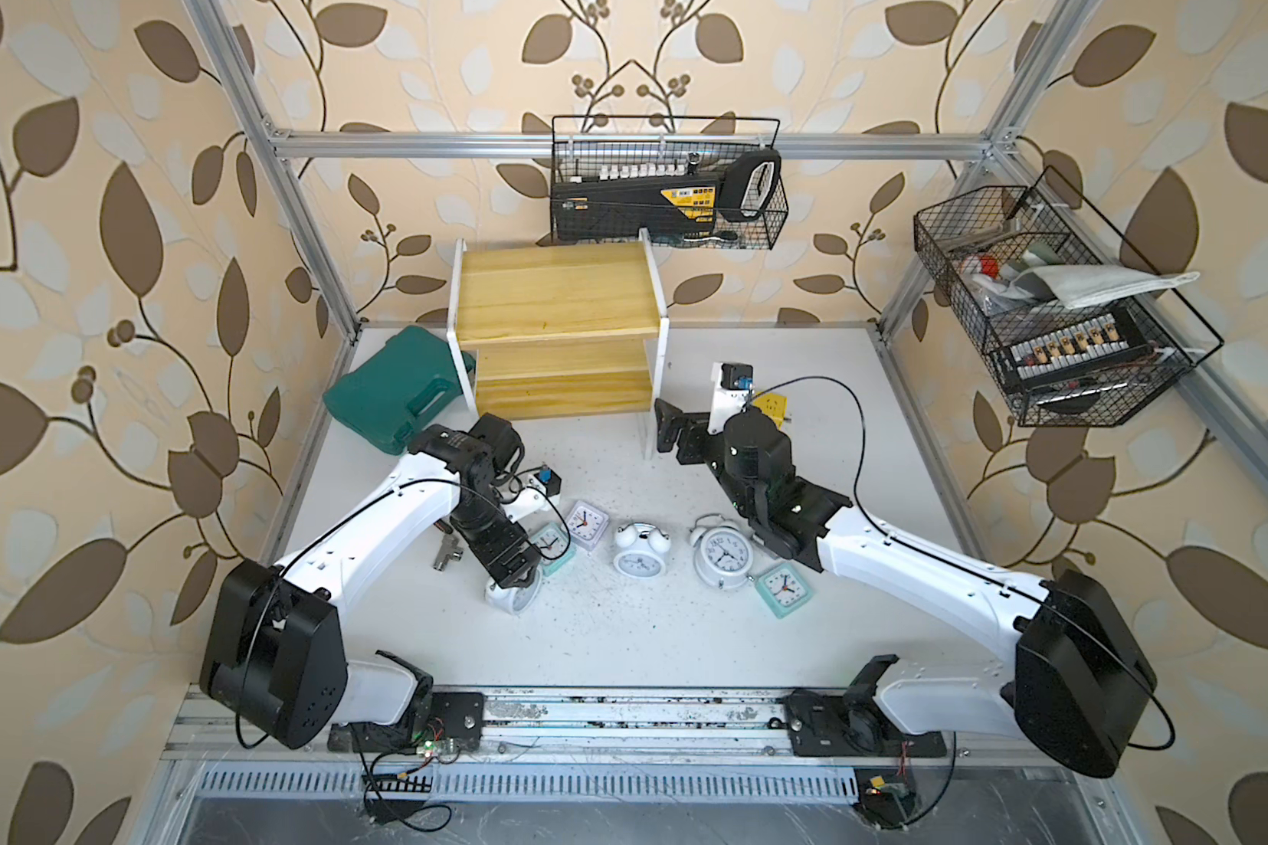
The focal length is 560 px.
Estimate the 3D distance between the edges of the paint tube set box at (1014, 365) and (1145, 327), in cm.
12.8
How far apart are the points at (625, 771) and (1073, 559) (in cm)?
69.4
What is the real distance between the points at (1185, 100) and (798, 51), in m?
0.451
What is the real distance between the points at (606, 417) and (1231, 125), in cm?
79.8
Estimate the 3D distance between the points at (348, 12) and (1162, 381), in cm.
113.1
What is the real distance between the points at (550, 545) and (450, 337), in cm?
37.4
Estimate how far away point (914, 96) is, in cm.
88.8
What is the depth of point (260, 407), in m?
0.961
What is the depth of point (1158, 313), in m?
0.664
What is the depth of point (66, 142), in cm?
60.1
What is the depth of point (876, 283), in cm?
118.1
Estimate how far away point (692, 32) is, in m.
0.820
